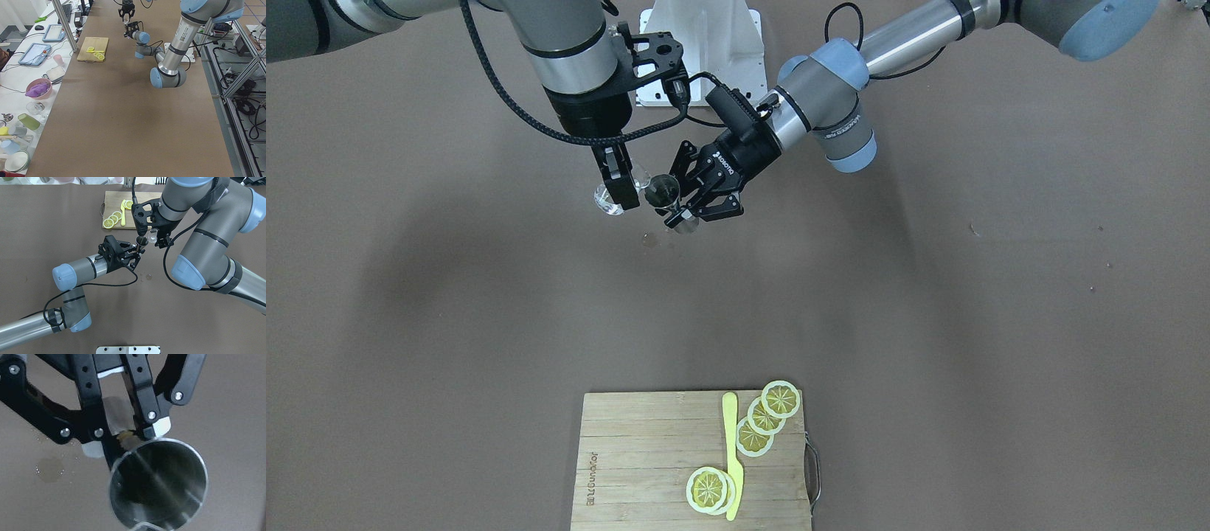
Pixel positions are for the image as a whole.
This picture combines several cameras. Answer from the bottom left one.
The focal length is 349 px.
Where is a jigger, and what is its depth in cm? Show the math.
Pixel: (159, 482)
Opposite edges: (111, 479), (206, 489)
Span in the image = sqrt((206 - 111)**2 + (489 - 479)**2) = 96 px
Real span ~ 4.6 cm
Distance = focal length * real span / span in the image = 349 * 4.6 / 96 = 16.7 cm
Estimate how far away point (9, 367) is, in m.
0.175
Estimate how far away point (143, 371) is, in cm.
18.5
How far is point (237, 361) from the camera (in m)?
0.427
